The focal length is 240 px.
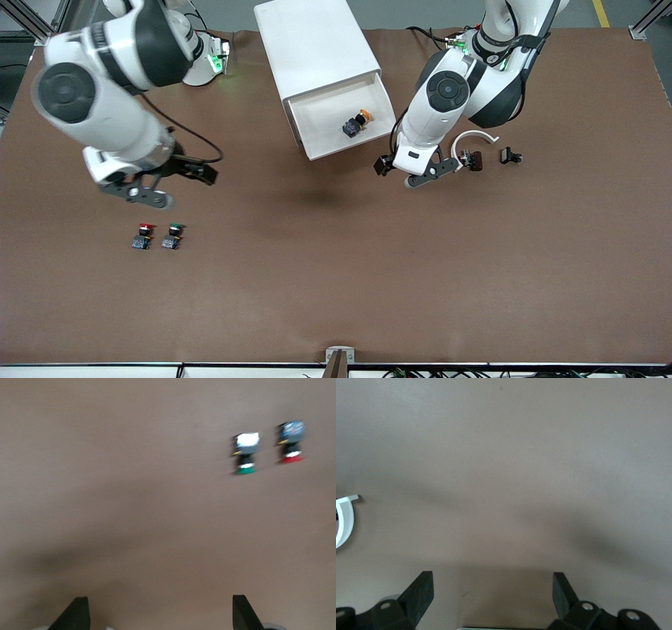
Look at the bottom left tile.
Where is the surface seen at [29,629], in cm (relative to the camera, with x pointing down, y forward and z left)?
(29.1, 56.4, 32.1)

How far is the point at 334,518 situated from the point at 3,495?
0.710 metres

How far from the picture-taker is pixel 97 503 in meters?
0.515

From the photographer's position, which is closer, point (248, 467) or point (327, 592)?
point (248, 467)

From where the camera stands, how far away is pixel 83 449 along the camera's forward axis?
1.618 ft

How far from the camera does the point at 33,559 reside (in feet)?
1.751

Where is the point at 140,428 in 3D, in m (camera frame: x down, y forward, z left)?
(-0.149, 0.487, 0.054)

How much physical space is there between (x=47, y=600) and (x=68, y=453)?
13.11 inches

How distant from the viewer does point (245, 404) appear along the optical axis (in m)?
0.480

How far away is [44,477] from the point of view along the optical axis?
0.502 metres

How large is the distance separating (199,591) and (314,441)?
41.0 centimetres

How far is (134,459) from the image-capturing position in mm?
499

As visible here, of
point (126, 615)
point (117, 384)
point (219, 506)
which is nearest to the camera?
point (117, 384)

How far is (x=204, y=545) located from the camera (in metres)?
0.537

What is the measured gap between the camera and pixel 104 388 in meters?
0.471

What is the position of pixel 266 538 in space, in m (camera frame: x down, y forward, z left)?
(0.079, 0.536, -0.221)

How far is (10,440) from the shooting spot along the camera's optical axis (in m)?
0.486

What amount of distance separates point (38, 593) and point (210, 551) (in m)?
0.397

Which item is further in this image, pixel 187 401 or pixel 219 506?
pixel 219 506

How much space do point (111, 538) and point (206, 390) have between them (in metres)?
0.357

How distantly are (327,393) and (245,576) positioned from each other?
0.420 metres

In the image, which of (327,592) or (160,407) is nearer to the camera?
(160,407)

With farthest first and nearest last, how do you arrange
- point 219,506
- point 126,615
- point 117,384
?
1. point 126,615
2. point 219,506
3. point 117,384
